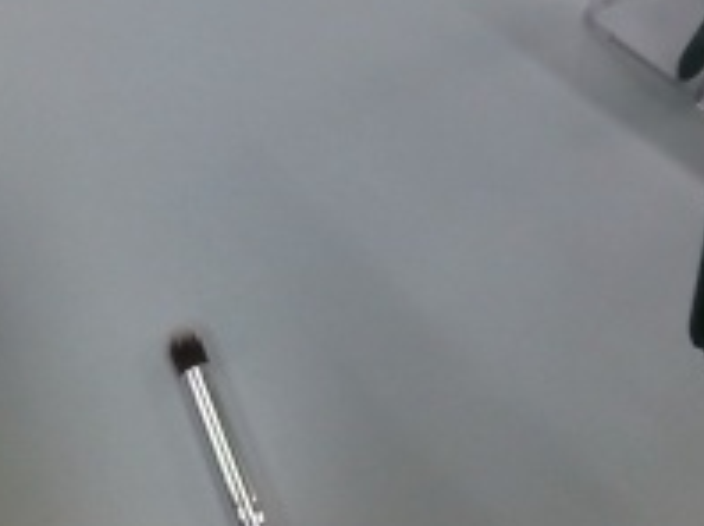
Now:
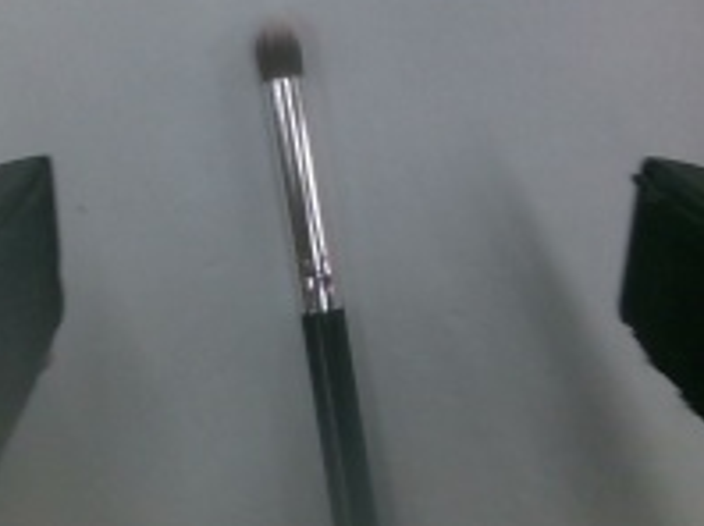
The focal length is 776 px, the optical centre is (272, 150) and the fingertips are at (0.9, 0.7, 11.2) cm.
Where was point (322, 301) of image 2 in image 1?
out of view
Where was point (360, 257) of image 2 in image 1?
[285, 495]
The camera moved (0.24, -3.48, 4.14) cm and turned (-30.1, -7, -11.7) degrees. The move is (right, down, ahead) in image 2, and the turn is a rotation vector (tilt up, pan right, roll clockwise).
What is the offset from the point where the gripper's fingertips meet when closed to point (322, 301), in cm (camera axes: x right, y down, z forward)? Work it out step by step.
Same point in image 1: out of view, so can't triangulate
Depth by eye ≈ 13.5 cm
Right of the camera = (x - centre x) × depth / focal length = (322 - 272) × 13.5 / 776 = 0.9 cm
Down from the camera = (y - centre y) × depth / focal length = (301 - 150) × 13.5 / 776 = 2.6 cm
Offset = (right, down, depth) - fingertips = (0.9, 2.6, 13.5) - (0.9, 0.7, 11.2) = (0.0, 1.9, 2.3) cm
Would the fingertips close on that exact spot? no
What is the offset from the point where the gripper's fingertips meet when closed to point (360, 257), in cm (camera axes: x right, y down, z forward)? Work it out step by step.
Same point in image 1: (285, 495)
Lens distortion: small
With the camera's turn undone = (285, 495) rotated by (30.1, 7, 11.7) degrees = (352, 75)
Disparity in y = 75 - 257 = -182 px
Pixels from centre = 75 - 150 = -75 px
Depth = (focal length × move down - pixels from centre × move ahead) / disparity = (776 × (-3.48) - (-75) × 4.14) / (-182) = (-2700.48 - (-310.5)) / (-182) = -2389.98 / (-182) = 13.1 cm
Right of the camera = (x - centre x) × depth / focal length = (360 - 272) × 13.1 / 776 = 1.5 cm
Down from the camera = (y - centre y) × depth / focal length = (257 - 150) × 13.1 / 776 = 1.8 cm
Offset = (right, down, depth) - fingertips = (1.5, 1.8, 13.1) - (0.9, 0.7, 11.2) = (0.6, 1.1, 1.9) cm
Would the fingertips close on that exact spot? maybe
